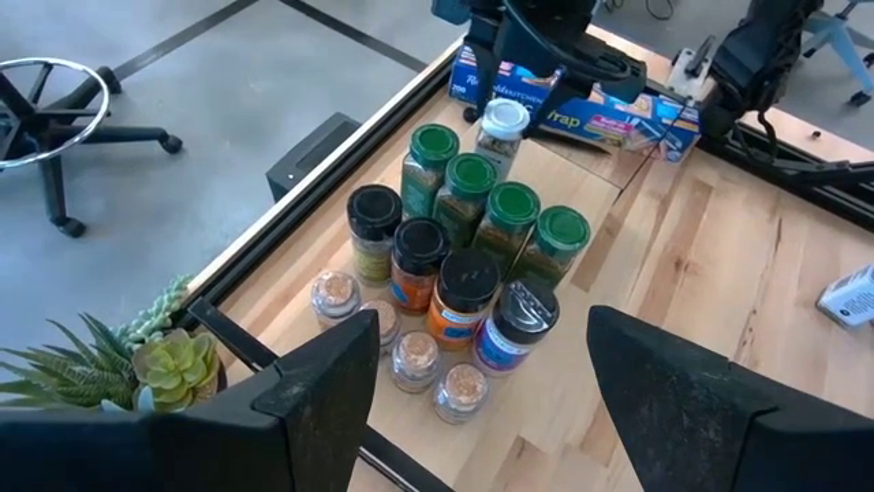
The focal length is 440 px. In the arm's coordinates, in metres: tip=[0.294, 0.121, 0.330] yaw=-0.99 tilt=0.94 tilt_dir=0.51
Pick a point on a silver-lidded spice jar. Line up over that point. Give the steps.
Silver-lidded spice jar: at (462, 387)
Going straight down, the gripper lands at: (414, 481)
Gap right in the picture ≈ 0.029 m
Gap up in the picture ≈ 0.054 m
Picture right, in the arm's axes = (cos(yaw), sin(yaw)) = (cos(-0.99), sin(-0.99)) = (0.549, -0.836)
Picture up, in the arm's axes = (-sin(yaw), cos(yaw)) = (0.836, 0.549)
Move = gap right · picture right + gap up · picture up = 0.029 · (0.549, -0.836) + 0.054 · (0.836, 0.549) = (0.061, 0.005) m
Goal = tip + move = (0.294, 0.121) + (0.061, 0.005) = (0.355, 0.126) m
Length of the move = √(0.061² + 0.005²) = 0.061 m
Lined up to begin with (within 0.02 m)? 0.061 ≥ 0.02, so no
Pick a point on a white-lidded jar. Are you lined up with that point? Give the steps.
White-lidded jar: at (501, 127)
Going straight down, the gripper lands at: (414, 481)
Gap right in the picture ≈ 0.058 m
Gap up in the picture ≈ 0.256 m
Picture right, in the arm's axes = (cos(yaw), sin(yaw)) = (cos(-0.99), sin(-0.99)) = (0.549, -0.836)
Picture up, in the arm's axes = (-sin(yaw), cos(yaw)) = (0.836, 0.549)
Move = gap right · picture right + gap up · picture up = 0.058 · (0.549, -0.836) + 0.256 · (0.836, 0.549) = (0.246, 0.092) m
Goal = tip + move = (0.294, 0.121) + (0.246, 0.092) = (0.540, 0.213) m
Length of the move = √(0.246² + 0.092²) = 0.263 m
Lined up (within 0.02 m)? 0.263 ≥ 0.02, so no
